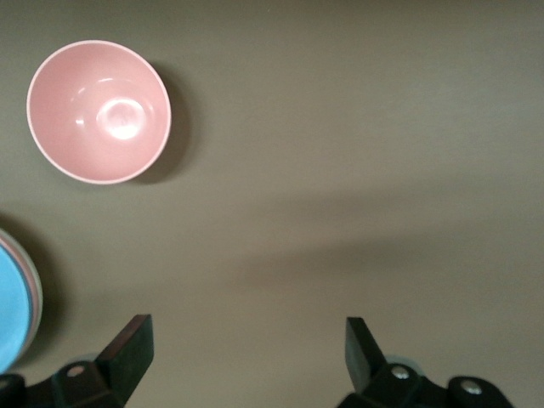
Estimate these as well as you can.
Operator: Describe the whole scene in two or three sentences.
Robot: A pink bowl sits on a plain, greyish surface, with a round blue item partly visible at the left edge that seems to be stacked with paler layers. Two black gripper fingers reach in from the bottom, and soft shadows fall across the surface.
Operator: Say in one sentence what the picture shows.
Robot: The picture shows a view past two black gripper fingers of a plain surface holding a pink bowl and a partly visible round blue item.
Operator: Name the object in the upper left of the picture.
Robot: It is a pink bowl.
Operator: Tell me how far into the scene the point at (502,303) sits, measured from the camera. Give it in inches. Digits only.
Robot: 16.6
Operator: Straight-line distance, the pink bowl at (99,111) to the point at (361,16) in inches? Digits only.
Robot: 12.2
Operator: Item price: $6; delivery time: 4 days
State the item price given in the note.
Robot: $6
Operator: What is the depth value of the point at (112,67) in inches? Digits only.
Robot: 13.1
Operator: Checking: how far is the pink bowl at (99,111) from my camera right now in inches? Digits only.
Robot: 13.9
